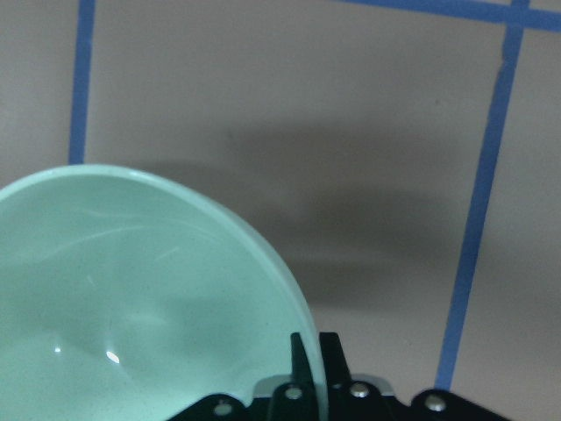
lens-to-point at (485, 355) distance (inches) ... 9.7
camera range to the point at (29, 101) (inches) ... 9.5
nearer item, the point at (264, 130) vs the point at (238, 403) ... point at (238, 403)
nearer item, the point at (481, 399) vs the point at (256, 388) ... point at (256, 388)
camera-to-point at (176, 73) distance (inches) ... 9.3
